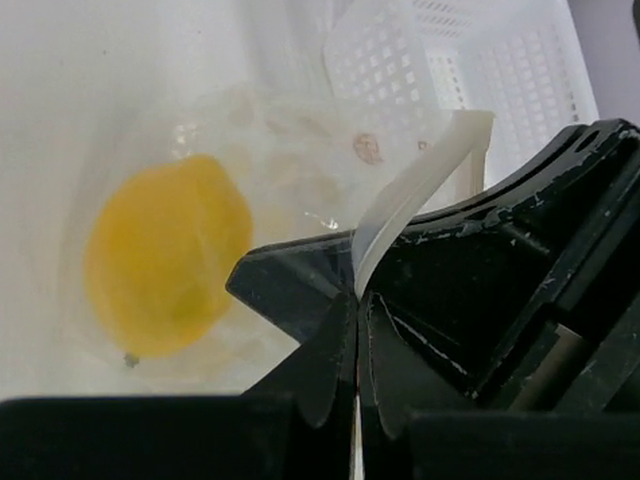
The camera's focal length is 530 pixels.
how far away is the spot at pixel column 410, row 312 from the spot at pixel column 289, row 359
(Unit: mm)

Approximately 60 mm.

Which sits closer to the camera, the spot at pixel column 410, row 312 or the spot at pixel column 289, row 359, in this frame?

The spot at pixel column 289, row 359.

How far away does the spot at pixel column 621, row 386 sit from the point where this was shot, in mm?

Approximately 128 mm.

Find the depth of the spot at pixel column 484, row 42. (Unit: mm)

Approximately 490 mm.

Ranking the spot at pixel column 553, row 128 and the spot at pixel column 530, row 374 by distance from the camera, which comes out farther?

The spot at pixel column 553, row 128.

